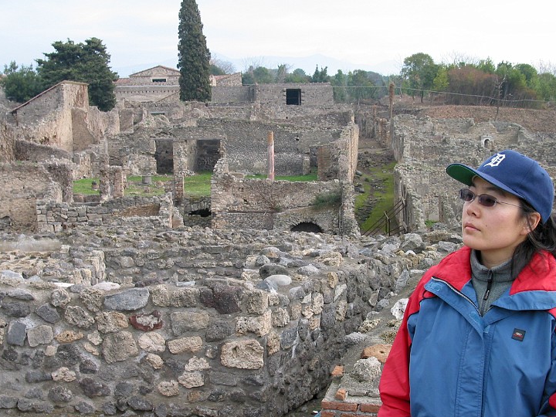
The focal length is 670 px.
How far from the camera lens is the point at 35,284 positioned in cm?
460

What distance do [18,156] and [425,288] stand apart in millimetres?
25135

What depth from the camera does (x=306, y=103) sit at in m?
54.9

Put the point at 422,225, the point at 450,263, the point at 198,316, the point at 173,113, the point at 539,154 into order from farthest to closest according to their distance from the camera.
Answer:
the point at 173,113 → the point at 539,154 → the point at 422,225 → the point at 198,316 → the point at 450,263

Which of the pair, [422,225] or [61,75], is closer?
[422,225]

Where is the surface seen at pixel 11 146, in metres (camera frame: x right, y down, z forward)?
(-10.06, -2.34, 25.40)

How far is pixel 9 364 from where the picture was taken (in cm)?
451

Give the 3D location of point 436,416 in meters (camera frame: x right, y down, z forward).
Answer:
(0.59, 0.78, 2.49)

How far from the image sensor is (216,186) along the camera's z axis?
64.4 feet

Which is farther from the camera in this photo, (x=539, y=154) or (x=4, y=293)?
(x=539, y=154)

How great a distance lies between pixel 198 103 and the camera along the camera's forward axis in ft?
154

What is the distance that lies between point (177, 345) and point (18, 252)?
11.8 ft

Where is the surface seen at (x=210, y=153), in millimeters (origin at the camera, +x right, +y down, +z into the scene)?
(-2845, -2324, 28345)

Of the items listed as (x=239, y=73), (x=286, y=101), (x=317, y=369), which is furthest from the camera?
(x=239, y=73)

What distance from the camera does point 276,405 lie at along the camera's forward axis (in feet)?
15.3

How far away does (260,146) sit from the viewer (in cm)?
2750

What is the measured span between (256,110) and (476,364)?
38.5 metres

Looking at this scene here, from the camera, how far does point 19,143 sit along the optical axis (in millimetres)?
25652

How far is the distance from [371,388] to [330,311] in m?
1.29

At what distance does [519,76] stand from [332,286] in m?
54.5

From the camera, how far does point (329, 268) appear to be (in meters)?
5.68

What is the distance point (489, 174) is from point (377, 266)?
3.81m

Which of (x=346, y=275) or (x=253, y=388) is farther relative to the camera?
(x=346, y=275)
